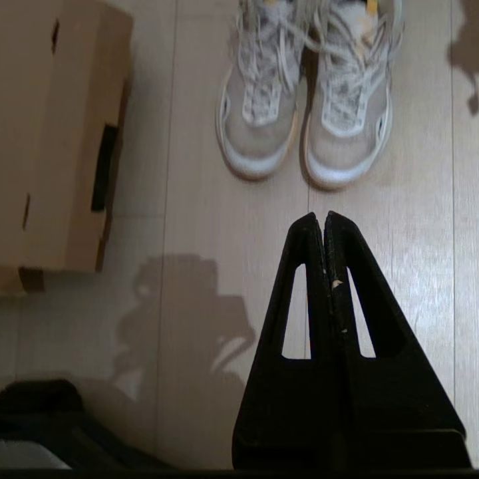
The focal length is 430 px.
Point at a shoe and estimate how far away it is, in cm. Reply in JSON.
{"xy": [360, 24], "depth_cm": 51.8}
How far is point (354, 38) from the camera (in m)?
0.521
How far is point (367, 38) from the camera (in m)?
0.524
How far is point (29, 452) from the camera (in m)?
0.343
